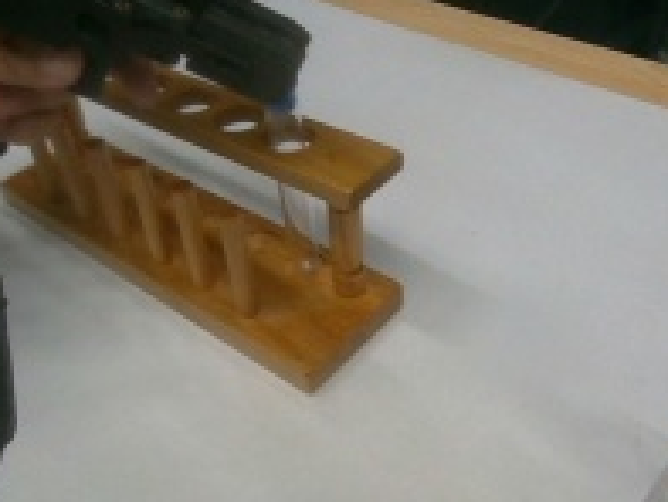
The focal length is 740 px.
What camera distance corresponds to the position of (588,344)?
0.33m

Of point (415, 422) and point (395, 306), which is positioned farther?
point (395, 306)

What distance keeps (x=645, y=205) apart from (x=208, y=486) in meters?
0.27

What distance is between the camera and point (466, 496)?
0.27m

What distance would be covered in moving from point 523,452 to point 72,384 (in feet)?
0.63

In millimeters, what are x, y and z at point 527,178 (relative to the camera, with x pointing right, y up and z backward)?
(109, 41, -425)

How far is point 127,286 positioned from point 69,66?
13.9 centimetres

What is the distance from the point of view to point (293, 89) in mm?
278

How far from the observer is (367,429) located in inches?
11.67

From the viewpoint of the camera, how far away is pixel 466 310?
0.35 m

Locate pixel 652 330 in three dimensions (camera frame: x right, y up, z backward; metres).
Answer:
(0.139, -0.035, -0.330)

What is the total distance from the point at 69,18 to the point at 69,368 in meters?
0.16

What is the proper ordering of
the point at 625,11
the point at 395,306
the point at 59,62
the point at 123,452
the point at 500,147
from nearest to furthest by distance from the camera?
the point at 59,62 < the point at 123,452 < the point at 395,306 < the point at 500,147 < the point at 625,11

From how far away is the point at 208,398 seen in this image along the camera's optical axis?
12.28 inches

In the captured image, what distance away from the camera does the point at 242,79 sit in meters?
0.27

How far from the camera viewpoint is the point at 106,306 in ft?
1.18

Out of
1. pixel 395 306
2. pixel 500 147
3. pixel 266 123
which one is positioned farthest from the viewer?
pixel 500 147

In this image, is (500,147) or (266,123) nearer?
(266,123)

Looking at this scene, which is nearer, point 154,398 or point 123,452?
point 123,452

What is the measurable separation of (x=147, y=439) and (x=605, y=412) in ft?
0.60

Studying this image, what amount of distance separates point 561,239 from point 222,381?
0.19m

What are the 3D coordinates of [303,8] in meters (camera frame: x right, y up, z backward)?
(-0.027, 0.209, -0.638)

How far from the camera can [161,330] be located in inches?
13.58
